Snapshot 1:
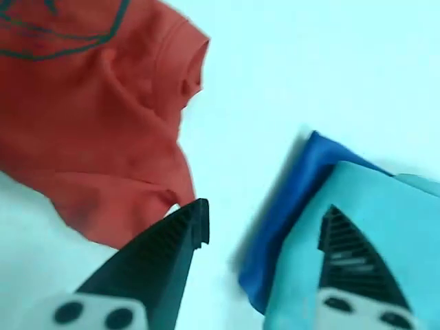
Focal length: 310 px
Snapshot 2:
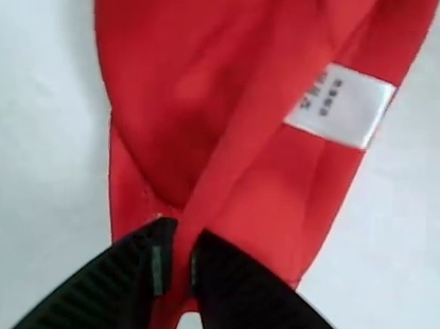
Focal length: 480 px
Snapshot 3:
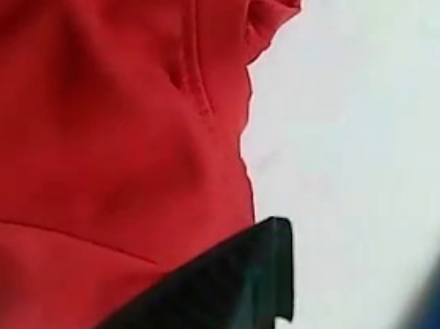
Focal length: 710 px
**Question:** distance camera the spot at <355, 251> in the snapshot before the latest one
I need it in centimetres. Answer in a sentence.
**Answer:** I'd estimate 15.4 cm.

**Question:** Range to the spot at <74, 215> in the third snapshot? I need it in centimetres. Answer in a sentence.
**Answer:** That's 22.4 cm.

